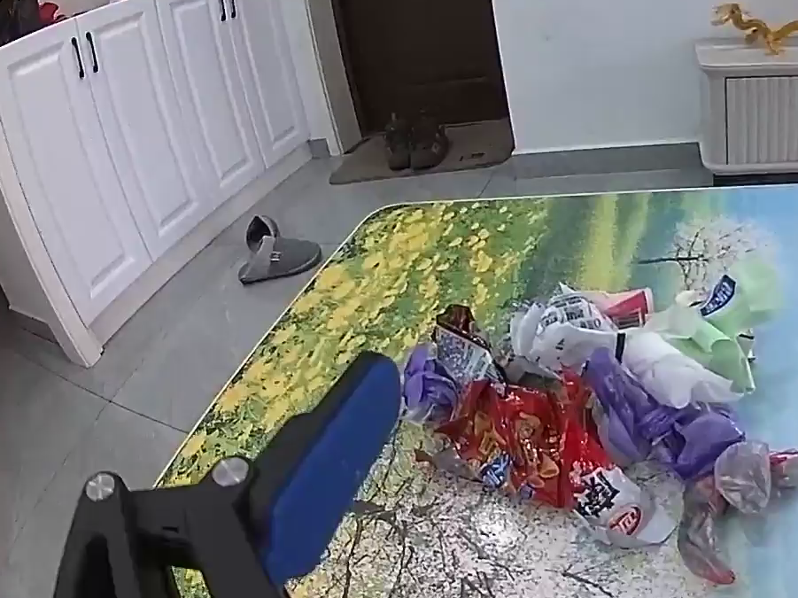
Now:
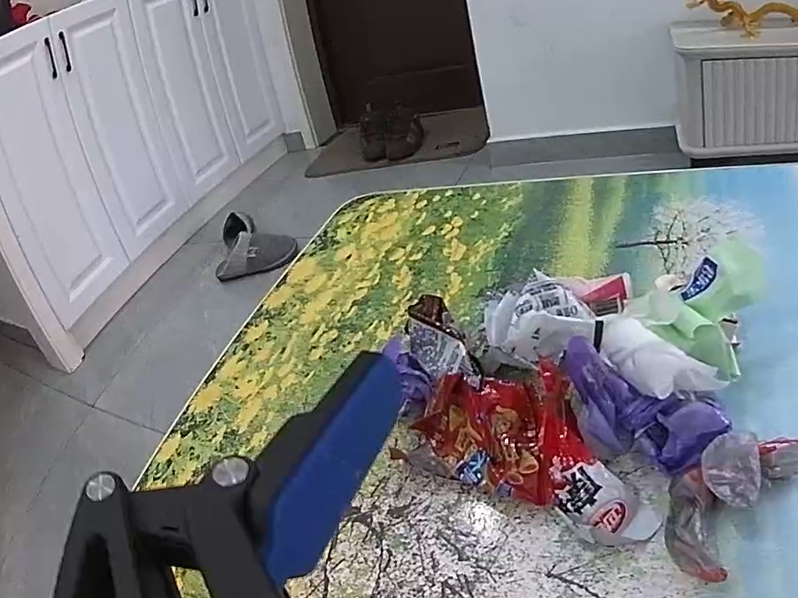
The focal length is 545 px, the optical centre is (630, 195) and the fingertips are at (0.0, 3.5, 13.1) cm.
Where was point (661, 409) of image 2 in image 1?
[678, 419]
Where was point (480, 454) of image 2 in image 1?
[503, 457]
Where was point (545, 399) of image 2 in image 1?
[567, 407]
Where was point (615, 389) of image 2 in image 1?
[635, 399]
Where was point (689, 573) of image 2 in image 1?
[699, 575]
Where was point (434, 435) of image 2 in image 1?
[459, 439]
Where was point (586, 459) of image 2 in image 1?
[605, 464]
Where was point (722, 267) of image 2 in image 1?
[740, 284]
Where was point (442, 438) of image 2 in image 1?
[467, 442]
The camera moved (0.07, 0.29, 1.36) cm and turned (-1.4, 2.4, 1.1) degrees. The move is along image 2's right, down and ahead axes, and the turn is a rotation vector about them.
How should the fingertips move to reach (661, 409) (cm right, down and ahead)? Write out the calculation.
Match in image 1: (678, 419)
Lens distortion: small
Without the rotation = (678, 419) rotated by (1.4, -2.4, -1.1) degrees = (659, 402)
Disparity in y = 402 - 409 = -7 px, too small to triangulate
Depth by eye ≈ 24.1 cm
Right of the camera ≈ 1.5 cm
Down from the camera ≈ 10.0 cm
From the fingertips = (right, down, depth) - fingertips = (1.5, 10.0, 24.1) - (0.0, 3.5, 13.1) = (1.5, 6.5, 11.0) cm
Is that point where the fingertips would close? no
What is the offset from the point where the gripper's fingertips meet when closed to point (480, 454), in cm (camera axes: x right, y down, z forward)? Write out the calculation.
Match in image 1: (503, 457)
Lens distortion: too large to triangulate
Depth by eye ≈ 24.8 cm
Right of the camera ≈ -7.6 cm
Down from the camera ≈ 13.2 cm
From the fingertips = (right, down, depth) - fingertips = (-7.6, 13.2, 24.8) - (0.0, 3.5, 13.1) = (-7.6, 9.7, 11.7) cm
Is that point where the fingertips would close? no
